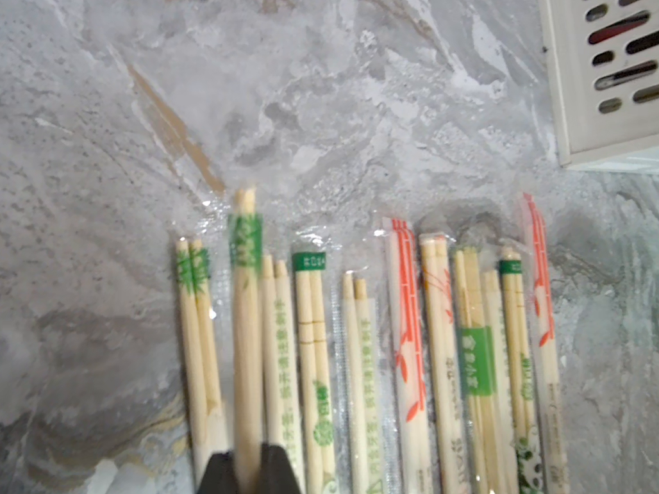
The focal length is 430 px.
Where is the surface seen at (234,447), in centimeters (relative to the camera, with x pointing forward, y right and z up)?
(8.8, -2.0, -3.8)

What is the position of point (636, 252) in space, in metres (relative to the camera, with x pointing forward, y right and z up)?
(0.318, 0.190, -0.002)

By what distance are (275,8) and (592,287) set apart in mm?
230

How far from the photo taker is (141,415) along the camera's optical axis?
11.5 centimetres

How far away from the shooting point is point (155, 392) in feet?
0.385

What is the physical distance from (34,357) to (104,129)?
0.197ft

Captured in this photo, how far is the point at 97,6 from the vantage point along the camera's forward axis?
0.368 feet

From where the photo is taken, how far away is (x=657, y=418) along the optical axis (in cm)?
31.4

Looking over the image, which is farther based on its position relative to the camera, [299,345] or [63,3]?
[299,345]

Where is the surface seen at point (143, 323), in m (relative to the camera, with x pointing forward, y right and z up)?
(0.116, -0.053, -0.020)

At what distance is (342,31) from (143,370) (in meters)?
0.139

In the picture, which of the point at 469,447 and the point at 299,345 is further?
the point at 469,447

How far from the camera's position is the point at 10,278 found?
0.096 metres

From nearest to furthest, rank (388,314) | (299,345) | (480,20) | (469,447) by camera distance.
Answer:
1. (299,345)
2. (388,314)
3. (469,447)
4. (480,20)

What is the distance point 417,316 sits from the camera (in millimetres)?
179

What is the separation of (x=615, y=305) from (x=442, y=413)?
16.4cm

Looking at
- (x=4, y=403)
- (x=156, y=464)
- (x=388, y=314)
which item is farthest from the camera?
(x=388, y=314)

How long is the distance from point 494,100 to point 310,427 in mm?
176

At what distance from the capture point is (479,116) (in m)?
0.225

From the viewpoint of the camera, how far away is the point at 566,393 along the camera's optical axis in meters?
0.253

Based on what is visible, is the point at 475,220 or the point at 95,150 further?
the point at 475,220

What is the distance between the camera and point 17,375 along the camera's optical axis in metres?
0.096

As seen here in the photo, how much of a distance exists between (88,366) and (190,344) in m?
0.028
